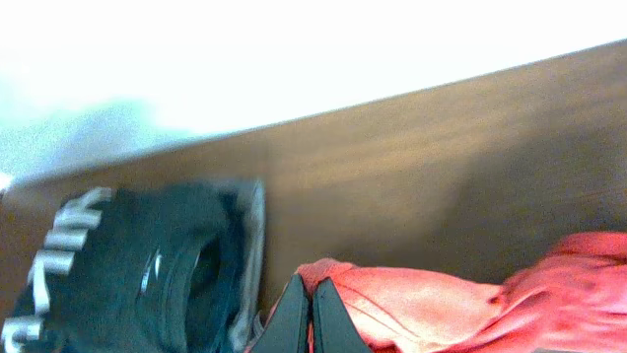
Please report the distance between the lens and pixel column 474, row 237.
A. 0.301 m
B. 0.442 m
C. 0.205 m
B

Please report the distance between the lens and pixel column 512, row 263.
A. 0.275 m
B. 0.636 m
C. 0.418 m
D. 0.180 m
C

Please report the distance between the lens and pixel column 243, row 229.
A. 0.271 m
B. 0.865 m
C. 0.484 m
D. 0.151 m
C

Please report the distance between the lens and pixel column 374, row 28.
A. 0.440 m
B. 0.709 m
A

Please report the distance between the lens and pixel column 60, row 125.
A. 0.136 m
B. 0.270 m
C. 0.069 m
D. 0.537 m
D

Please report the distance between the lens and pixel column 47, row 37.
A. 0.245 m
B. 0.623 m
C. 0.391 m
C

